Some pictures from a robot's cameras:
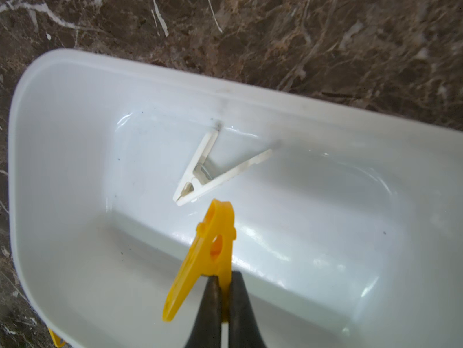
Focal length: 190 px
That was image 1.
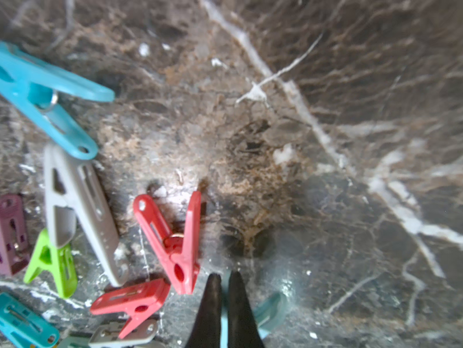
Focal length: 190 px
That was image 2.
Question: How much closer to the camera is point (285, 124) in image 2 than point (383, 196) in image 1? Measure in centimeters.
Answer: 3.9 cm

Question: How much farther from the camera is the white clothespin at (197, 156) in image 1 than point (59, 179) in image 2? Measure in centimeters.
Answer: 5.5 cm

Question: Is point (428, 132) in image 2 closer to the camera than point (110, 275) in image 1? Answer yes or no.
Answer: yes

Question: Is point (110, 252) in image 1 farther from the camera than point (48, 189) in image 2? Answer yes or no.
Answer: yes

